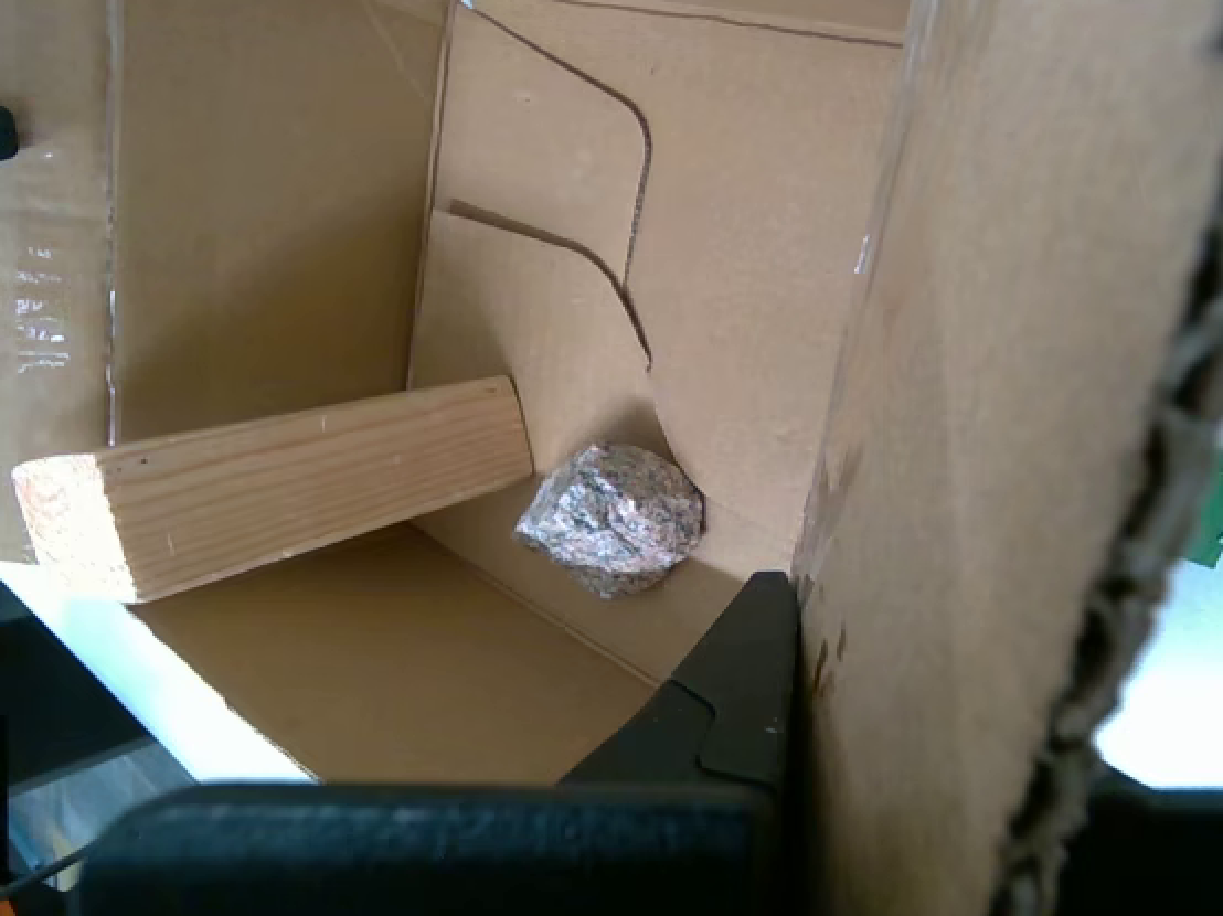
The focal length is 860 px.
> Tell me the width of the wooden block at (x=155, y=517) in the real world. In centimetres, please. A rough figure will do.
4cm.
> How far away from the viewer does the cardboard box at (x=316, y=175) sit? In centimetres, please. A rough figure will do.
27cm.
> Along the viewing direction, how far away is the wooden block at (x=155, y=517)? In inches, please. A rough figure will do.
8in.
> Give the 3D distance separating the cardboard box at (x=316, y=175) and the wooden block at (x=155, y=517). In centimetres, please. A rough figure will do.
13cm.
